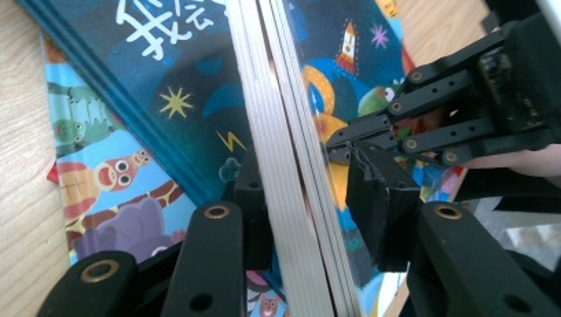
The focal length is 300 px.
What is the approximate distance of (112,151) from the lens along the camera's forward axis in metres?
0.146

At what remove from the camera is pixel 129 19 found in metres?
0.152

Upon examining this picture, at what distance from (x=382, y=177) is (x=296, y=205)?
1.00 inches

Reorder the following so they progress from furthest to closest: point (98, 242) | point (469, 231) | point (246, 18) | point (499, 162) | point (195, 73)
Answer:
point (499, 162) → point (195, 73) → point (98, 242) → point (246, 18) → point (469, 231)

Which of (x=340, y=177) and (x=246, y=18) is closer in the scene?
(x=246, y=18)

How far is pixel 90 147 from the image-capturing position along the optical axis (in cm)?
14.2

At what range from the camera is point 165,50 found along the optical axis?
158 mm

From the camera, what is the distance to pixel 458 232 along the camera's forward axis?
0.065 meters

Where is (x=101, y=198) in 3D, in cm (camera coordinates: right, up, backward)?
(-8.5, -1.9, -14.1)

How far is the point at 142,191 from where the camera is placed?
0.493 feet

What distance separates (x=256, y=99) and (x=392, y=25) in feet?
0.776

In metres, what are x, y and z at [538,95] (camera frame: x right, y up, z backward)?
(0.134, 0.033, -0.153)

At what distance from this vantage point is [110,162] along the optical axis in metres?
0.146

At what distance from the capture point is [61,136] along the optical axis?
0.138 m

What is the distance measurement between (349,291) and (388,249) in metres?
0.016

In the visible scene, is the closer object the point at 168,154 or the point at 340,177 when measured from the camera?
the point at 168,154

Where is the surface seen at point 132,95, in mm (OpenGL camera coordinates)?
(-73, 31, -147)

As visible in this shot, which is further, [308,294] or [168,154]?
[168,154]

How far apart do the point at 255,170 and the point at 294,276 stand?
1.25 inches

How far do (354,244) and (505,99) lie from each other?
12.4 centimetres

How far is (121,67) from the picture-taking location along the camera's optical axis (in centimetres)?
14.7

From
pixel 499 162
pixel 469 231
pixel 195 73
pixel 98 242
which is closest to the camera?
pixel 469 231
